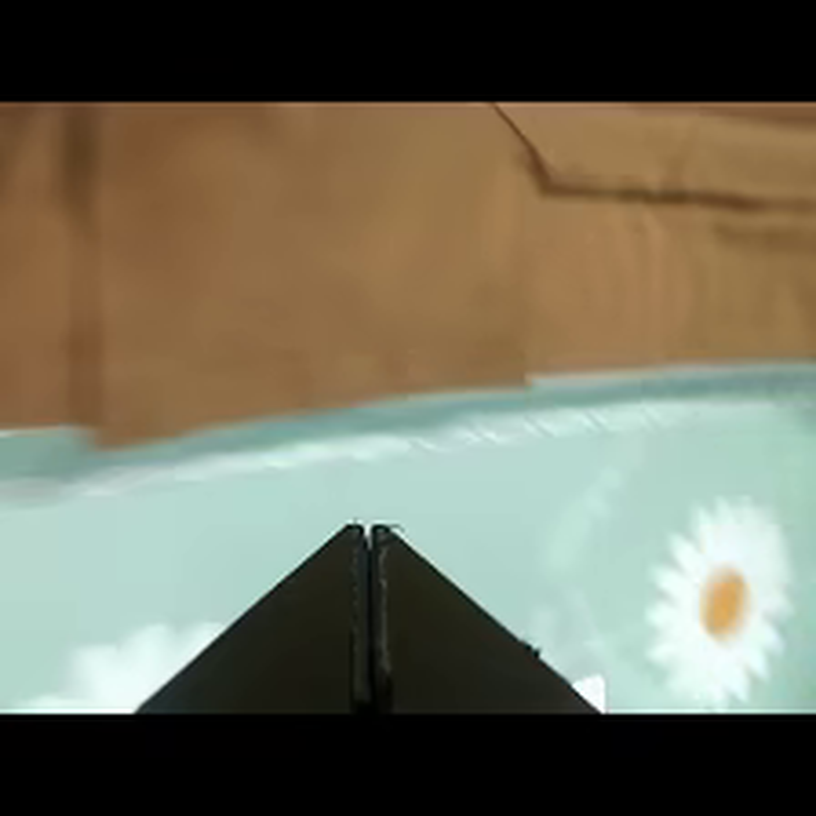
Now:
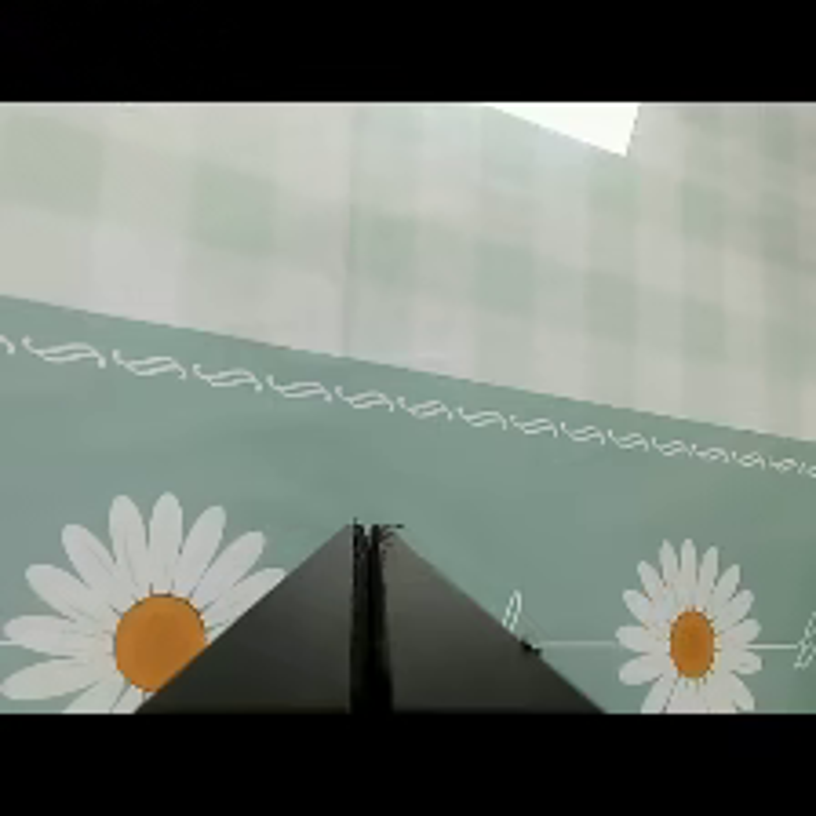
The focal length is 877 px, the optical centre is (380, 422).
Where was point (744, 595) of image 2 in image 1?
[778, 546]
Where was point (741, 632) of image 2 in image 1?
[774, 585]
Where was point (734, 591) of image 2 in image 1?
[767, 546]
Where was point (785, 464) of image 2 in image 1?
out of view
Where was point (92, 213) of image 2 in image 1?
out of view
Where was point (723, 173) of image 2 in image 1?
out of view
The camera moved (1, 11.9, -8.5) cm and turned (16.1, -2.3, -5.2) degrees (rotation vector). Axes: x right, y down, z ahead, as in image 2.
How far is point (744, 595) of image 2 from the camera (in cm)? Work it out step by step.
Same point in image 1: (778, 546)
Lens distortion: small
Without the rotation = (778, 546) rotated by (-16.1, 2.3, 5.2) degrees = (834, 864)
Shift in y = 864 − 595 = 269 px
Pixels from centre = 864 − 422 = 442 px
Depth = (focal length × move down − pixels from centre × move ahead) / shift = (877 × 11.9 − 442 × (-8.5)) / 269 = (10436.3 − (-3757)) / 269 = 14193.3 / 269 = 52.8 cm
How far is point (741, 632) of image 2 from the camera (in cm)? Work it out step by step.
Same point in image 1: (774, 585)
Lens distortion: small
Without the rotation = (774, 585) rotated by (-16.1, 2.3, 5.2) degrees = (832, 911)
Shift in y = 911 − 632 = 279 px
Pixels from centre = 911 − 422 = 489 px
Depth = (focal length × move down − pixels from centre × move ahead) / shift = (877 × 11.9 − 489 × (-8.5)) / 279 = (10436.3 − (-4156.5)) / 279 = 14592.8 / 279 = 52.3 cm
